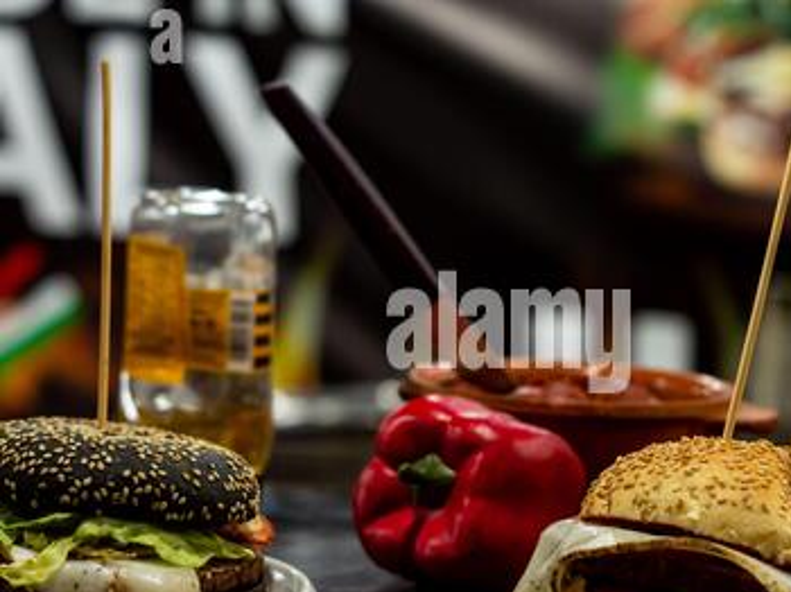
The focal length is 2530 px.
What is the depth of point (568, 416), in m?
1.101
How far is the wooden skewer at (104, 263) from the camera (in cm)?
96.3
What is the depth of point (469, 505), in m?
1.059
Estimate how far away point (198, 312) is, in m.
1.213
